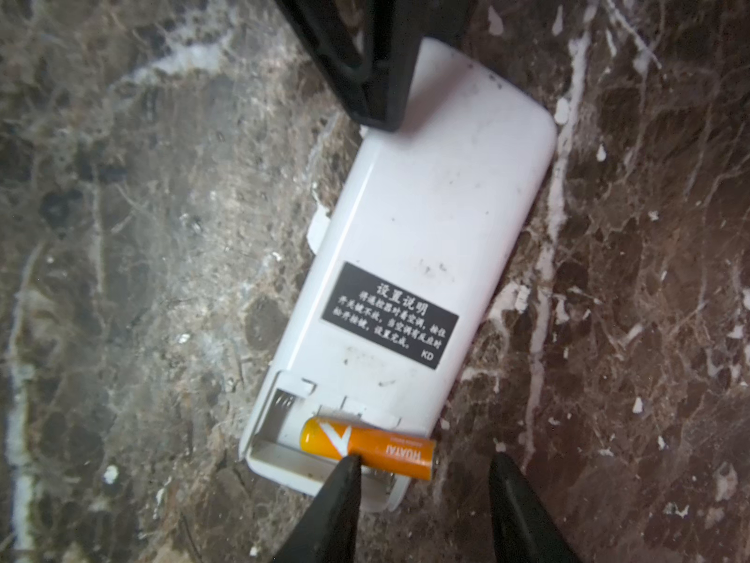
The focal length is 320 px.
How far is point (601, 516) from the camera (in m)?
0.13
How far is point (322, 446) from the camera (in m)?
0.09
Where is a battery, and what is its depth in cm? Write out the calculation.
Location: (393, 452)
Endpoints: (302, 432), (434, 461)
Size in pixels = √((434 − 302)² + (461 − 432)²) = 135 px
Physical size ≈ 4.0 cm
Distance = focal length × physical size / size in pixels = 320 × 4.0 / 135 = 9.5 cm
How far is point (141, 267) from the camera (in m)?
0.10
